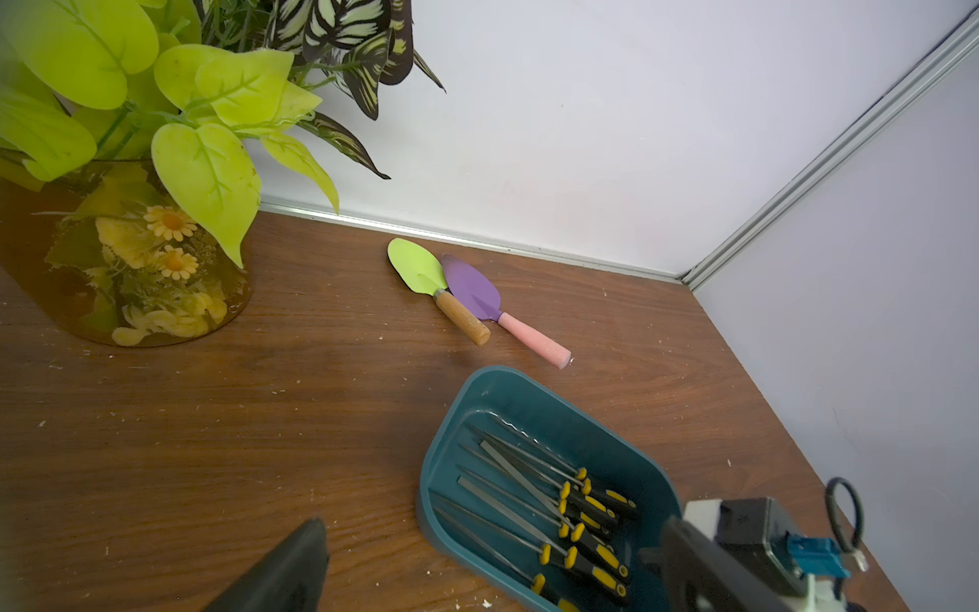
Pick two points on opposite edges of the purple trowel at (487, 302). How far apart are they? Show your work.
True span ≈ 21.0 cm
Edges: (441, 261), (561, 368)
Span in pixels = √((561 − 441)² + (368 − 261)²) = 161 px
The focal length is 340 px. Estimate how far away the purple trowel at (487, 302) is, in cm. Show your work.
Depth = focal length × true span ÷ span in pixels = 340 × 21.0 ÷ 161 = 44.3 cm
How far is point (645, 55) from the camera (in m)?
0.412
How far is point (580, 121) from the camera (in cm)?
45.7
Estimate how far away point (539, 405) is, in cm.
35.6
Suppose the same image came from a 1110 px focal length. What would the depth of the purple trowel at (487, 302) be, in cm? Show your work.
Depth = focal length × true span ÷ span in pixels = 1110 × 21.0 ÷ 161 = 144.8 cm
